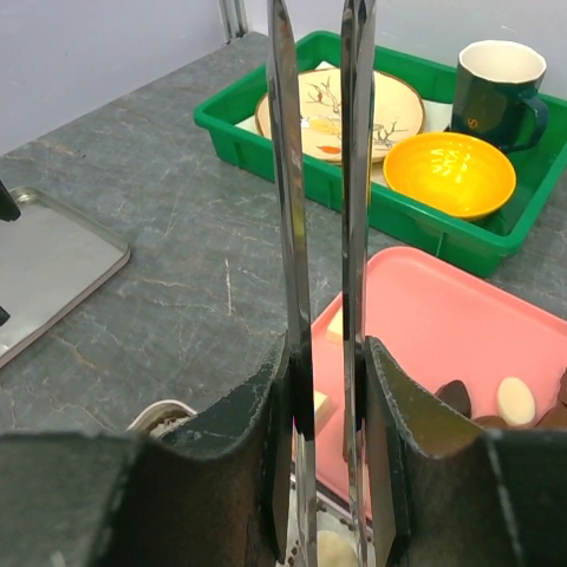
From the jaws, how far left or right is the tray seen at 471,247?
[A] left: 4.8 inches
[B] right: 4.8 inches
[B]

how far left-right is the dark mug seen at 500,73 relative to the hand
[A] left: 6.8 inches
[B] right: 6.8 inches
[B]

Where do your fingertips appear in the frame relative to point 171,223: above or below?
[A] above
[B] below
[B]

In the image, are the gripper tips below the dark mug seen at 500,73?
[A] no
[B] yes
[B]

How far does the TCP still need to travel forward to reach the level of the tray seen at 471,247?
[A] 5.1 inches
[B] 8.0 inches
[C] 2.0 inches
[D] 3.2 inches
[B]

